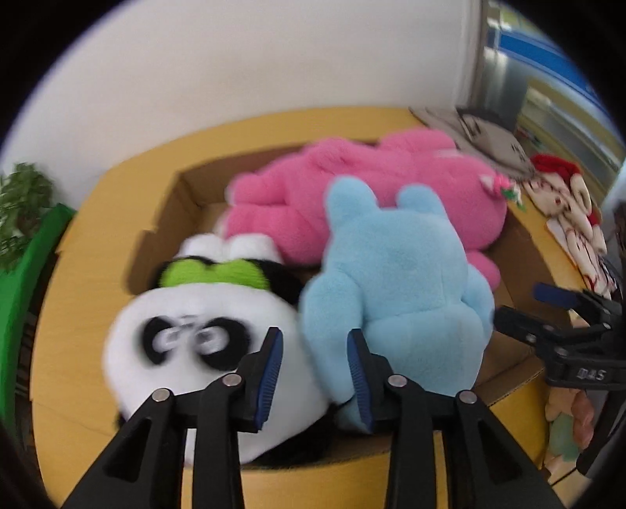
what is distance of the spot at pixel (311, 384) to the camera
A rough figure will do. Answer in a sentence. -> The spot at pixel (311, 384) has a depth from the camera of 12 centimeters.
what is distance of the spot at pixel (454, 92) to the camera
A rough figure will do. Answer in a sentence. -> The spot at pixel (454, 92) has a depth from the camera of 57 centimeters.
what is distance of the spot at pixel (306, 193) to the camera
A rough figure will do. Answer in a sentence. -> The spot at pixel (306, 193) has a depth from the camera of 21 centimeters.
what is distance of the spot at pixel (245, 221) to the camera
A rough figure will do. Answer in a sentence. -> The spot at pixel (245, 221) has a depth from the camera of 24 centimeters.
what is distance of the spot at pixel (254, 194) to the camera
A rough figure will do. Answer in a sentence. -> The spot at pixel (254, 194) has a depth from the camera of 26 centimeters.
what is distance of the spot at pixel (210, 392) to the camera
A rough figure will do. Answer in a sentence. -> The spot at pixel (210, 392) has a depth from the camera of 7 centimeters.
